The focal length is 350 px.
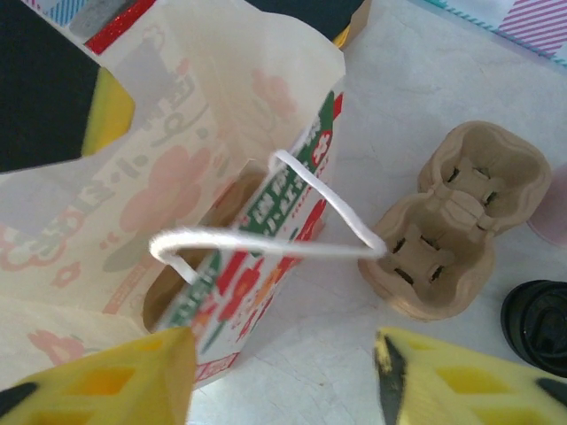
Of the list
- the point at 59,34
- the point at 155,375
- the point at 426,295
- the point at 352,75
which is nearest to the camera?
the point at 155,375

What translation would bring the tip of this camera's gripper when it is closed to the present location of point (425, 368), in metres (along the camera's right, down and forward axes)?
(0.027, -0.005, -0.025)

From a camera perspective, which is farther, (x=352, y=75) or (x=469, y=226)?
(x=352, y=75)

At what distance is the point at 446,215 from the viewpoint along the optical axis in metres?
0.334

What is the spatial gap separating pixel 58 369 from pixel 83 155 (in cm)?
8.9

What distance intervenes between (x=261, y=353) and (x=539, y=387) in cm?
34.7

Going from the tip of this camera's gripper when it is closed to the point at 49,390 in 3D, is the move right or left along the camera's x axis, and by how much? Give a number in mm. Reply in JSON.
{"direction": "left", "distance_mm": 42}

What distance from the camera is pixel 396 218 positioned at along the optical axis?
1.098ft

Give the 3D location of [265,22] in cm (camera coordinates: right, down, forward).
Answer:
(-0.8, -10.7, 19.4)

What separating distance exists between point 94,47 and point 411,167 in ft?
1.539

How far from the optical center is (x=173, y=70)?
0.768 feet

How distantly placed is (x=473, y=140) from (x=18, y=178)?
40.2 cm

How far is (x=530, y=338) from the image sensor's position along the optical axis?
34.2 cm

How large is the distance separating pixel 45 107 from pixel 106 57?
95 millimetres

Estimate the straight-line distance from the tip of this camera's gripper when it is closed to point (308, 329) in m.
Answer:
0.309

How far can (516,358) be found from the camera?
1.203 feet

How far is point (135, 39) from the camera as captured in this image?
202mm

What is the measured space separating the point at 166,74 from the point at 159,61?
1.1 centimetres

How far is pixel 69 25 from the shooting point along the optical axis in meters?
0.516

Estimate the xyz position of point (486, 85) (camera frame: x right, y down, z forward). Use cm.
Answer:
(29.0, -18.0, 48.3)

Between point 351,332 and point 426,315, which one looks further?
point 351,332

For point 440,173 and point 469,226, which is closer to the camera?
point 469,226

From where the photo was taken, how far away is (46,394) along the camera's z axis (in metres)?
0.060

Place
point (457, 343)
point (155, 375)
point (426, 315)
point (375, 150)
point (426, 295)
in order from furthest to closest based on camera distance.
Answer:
1. point (375, 150)
2. point (457, 343)
3. point (426, 295)
4. point (426, 315)
5. point (155, 375)

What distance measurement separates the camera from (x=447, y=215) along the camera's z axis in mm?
334

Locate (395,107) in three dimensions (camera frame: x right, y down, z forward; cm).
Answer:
(16.0, -14.6, 47.7)

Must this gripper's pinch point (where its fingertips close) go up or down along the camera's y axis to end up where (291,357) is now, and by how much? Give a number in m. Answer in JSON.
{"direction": "down", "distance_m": 0.121}
